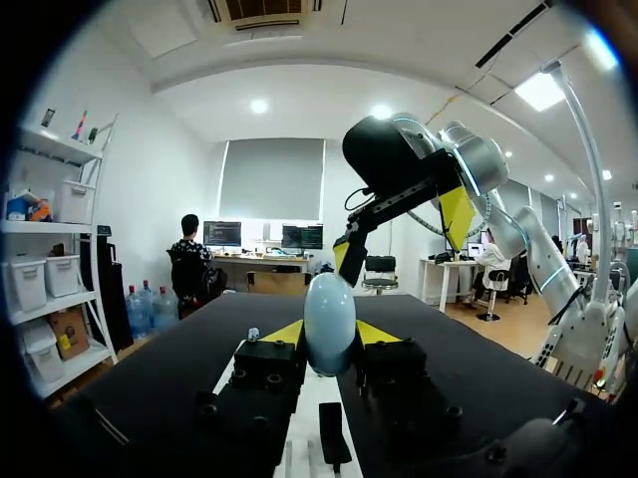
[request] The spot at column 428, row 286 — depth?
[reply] 2.72 meters
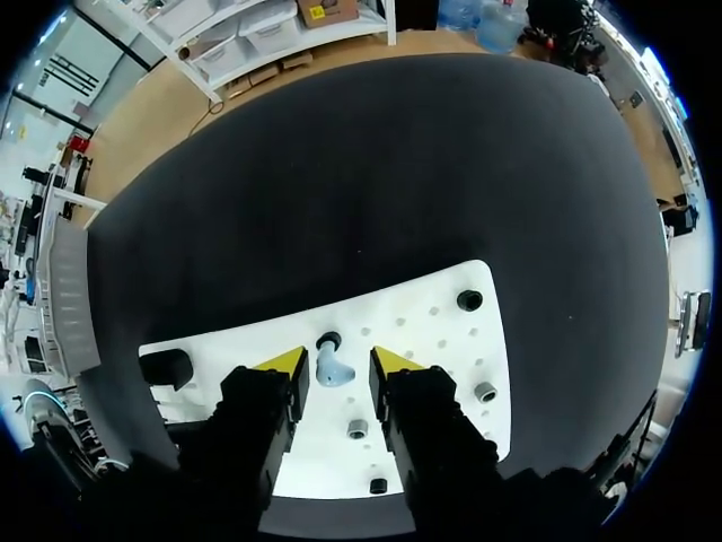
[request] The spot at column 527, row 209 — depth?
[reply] 0.13 meters
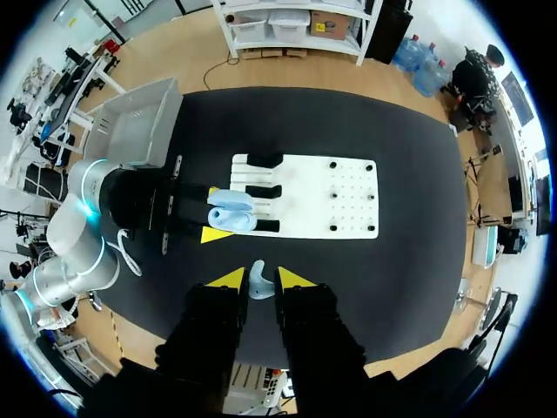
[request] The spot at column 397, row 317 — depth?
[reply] 0.29 meters
